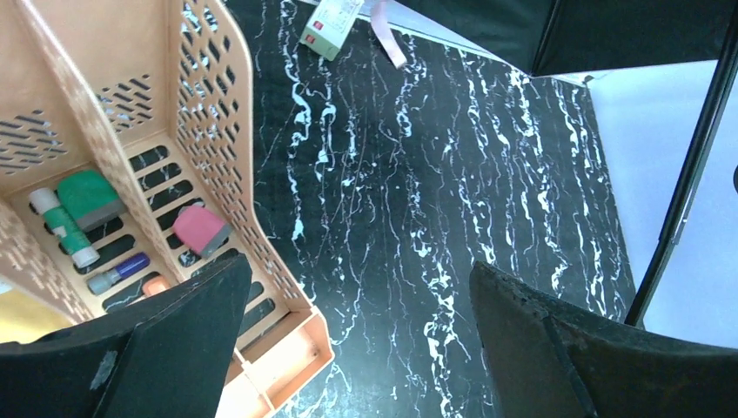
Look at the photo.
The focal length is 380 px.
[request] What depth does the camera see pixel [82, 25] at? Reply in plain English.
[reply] Pixel [82, 25] is at a depth of 23.3 centimetres.
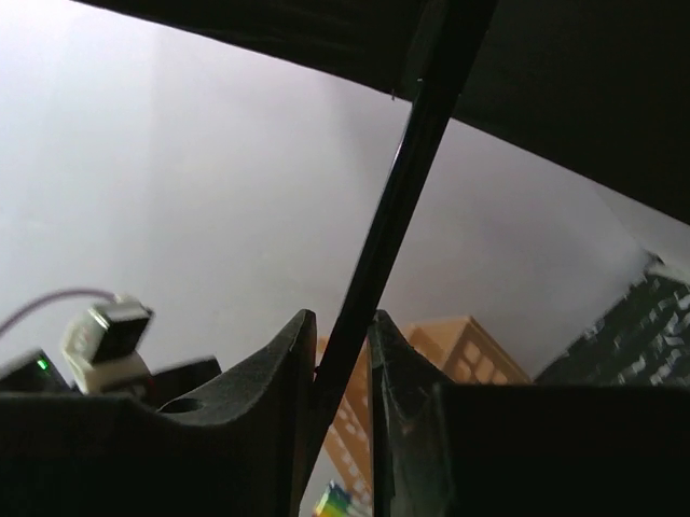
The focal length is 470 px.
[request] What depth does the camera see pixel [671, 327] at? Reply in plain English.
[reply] Pixel [671, 327] is at a depth of 58.0 centimetres.
